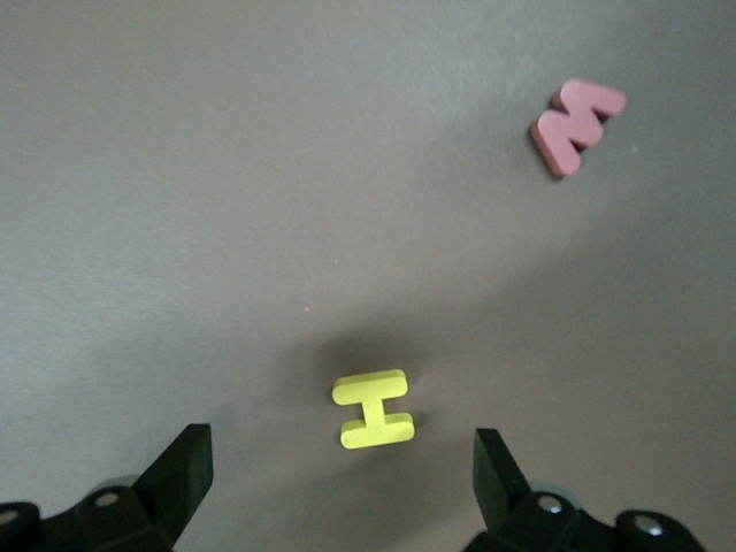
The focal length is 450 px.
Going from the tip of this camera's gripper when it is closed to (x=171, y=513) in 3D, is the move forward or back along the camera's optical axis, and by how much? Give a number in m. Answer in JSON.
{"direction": "back", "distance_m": 0.042}

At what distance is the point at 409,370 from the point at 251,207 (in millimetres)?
95

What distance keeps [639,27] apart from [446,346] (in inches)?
5.75

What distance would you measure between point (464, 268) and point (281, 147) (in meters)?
0.09

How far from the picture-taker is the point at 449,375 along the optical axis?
0.19 meters

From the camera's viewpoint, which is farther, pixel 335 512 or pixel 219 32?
pixel 335 512

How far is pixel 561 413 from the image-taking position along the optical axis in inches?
7.64

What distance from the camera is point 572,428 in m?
0.20

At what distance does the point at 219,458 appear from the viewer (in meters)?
0.20

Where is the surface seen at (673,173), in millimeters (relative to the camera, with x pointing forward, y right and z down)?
(179, 122, -44)

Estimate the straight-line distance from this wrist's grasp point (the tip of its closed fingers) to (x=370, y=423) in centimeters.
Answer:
2.5

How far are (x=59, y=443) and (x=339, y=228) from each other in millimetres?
158

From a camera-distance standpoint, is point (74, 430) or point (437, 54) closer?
point (437, 54)

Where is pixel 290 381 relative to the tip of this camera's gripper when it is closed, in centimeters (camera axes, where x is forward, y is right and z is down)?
(2.8, -2.5, -1.9)

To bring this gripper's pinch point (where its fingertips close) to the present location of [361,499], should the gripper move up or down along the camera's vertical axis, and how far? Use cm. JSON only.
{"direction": "down", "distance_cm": 3.7}

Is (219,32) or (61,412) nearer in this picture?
(219,32)

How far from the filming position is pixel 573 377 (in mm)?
191

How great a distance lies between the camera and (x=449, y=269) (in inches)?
7.26

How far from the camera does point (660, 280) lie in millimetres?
185

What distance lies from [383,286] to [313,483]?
0.311 feet

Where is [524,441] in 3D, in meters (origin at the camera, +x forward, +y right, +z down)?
(0.196, 0.068, 0.071)

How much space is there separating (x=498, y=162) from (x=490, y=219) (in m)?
0.02

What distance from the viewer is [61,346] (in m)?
0.19

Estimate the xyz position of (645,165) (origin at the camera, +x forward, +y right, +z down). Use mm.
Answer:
(178, 111, -47)

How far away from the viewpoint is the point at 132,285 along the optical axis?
0.19 meters
